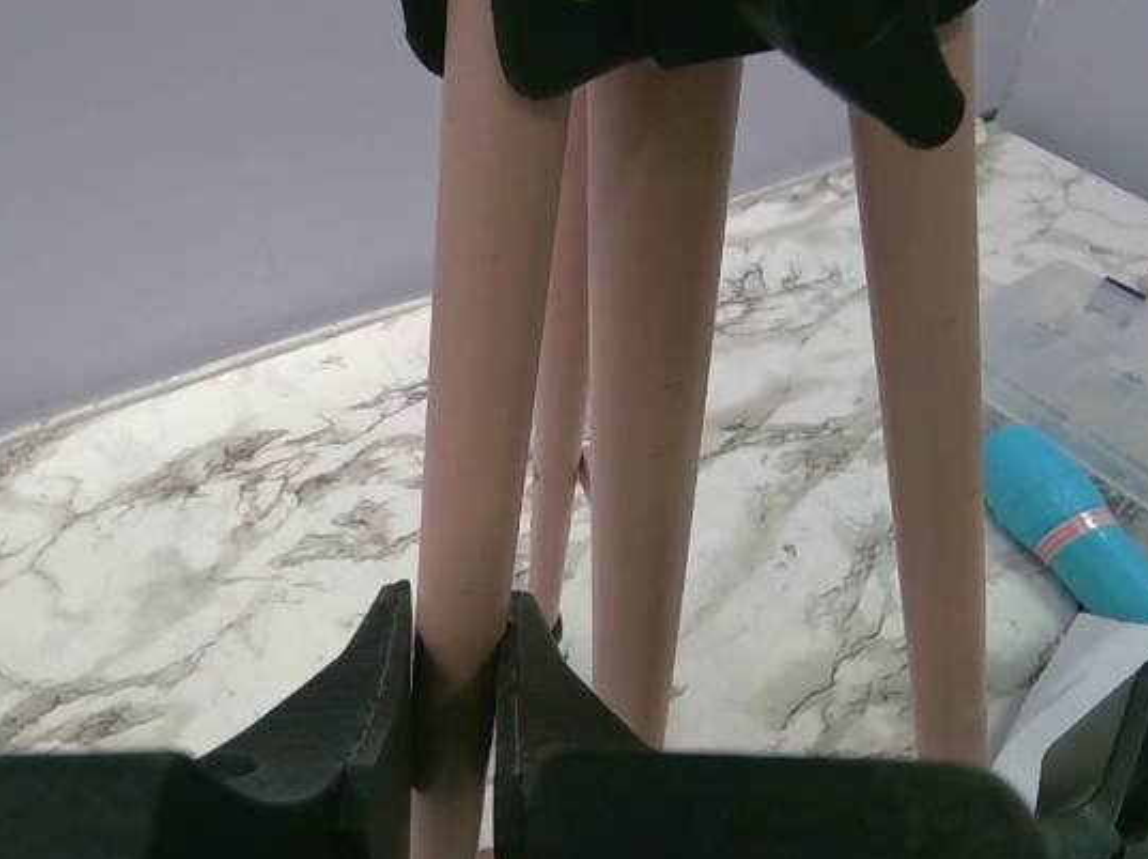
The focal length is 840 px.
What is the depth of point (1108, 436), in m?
0.431
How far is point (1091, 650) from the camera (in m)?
0.385
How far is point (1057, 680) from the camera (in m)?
0.383
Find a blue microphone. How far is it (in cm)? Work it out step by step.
Location: (1042, 494)
Endpoints: (1048, 565), (1106, 508)
Size in the image = sqrt((1106 - 1048)^2 + (565 - 508)^2) = 81 px
Actual size: about 3.7 cm
Depth = focal length * actual size / size in the image = 840 * 3.7 / 81 = 38.4 cm
